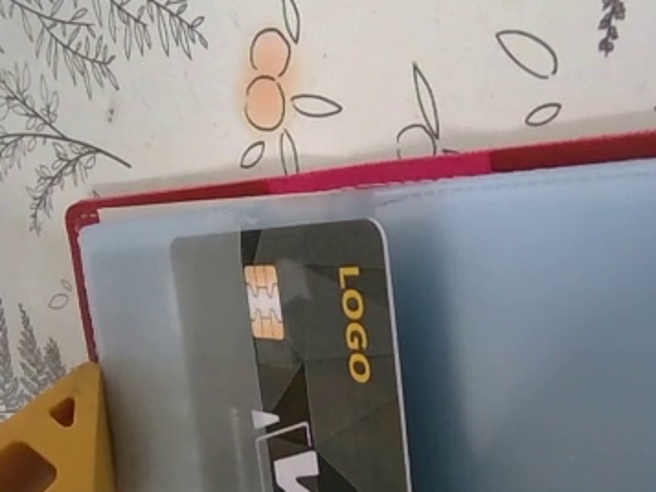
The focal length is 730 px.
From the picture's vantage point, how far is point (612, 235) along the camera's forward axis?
8.2 cm

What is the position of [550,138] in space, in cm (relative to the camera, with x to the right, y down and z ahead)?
(2.9, -1.4, 9.2)

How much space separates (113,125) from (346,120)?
6.2cm

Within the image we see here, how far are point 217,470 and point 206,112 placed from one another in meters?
0.063

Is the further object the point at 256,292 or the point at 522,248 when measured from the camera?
the point at 256,292

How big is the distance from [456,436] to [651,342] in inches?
1.20

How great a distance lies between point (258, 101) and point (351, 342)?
5.0cm

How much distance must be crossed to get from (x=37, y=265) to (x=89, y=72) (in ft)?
0.169

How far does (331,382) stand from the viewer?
0.329ft

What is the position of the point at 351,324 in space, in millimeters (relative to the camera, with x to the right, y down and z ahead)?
(3, 11, 97)

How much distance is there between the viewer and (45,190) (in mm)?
176

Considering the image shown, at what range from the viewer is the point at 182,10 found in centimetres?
13.7

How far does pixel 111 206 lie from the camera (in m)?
0.159

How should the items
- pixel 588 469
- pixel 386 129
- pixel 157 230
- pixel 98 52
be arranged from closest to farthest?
1. pixel 588 469
2. pixel 386 129
3. pixel 157 230
4. pixel 98 52

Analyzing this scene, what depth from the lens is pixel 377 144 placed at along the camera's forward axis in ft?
0.364

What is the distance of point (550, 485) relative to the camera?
0.293ft

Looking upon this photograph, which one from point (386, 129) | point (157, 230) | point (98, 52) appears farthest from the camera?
point (98, 52)

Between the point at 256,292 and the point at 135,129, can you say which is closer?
the point at 256,292

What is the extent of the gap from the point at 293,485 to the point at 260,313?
0.088 feet

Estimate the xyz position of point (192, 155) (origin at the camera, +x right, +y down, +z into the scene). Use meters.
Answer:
(-0.025, -0.016, 0.140)

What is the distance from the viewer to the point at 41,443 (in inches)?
5.23

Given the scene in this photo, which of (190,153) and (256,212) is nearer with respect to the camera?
(256,212)

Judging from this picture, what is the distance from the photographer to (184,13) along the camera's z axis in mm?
137
